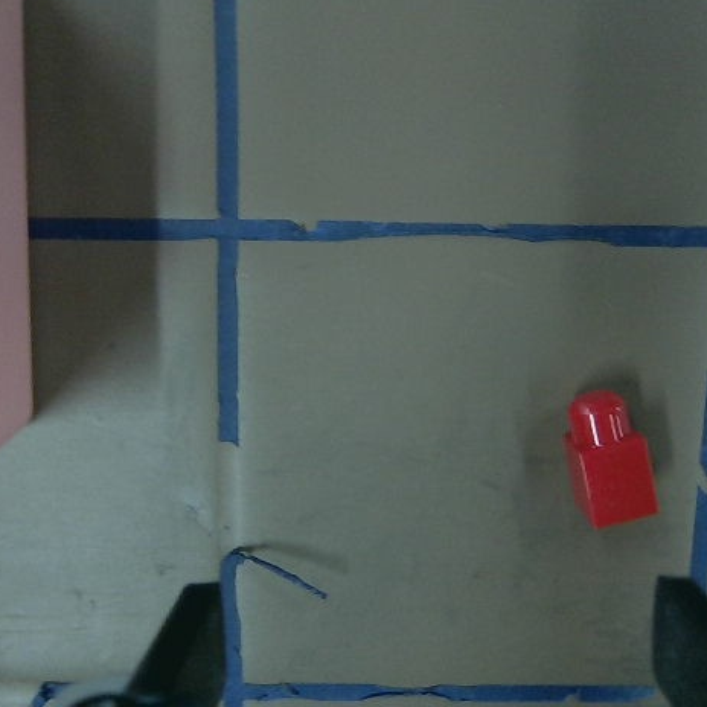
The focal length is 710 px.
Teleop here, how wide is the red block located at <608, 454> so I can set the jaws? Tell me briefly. Just about 1.4 in.
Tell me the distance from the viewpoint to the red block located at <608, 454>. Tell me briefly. 12.5 in, roughly.
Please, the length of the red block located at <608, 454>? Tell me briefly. I make the red block located at <608, 454> about 2.3 in.
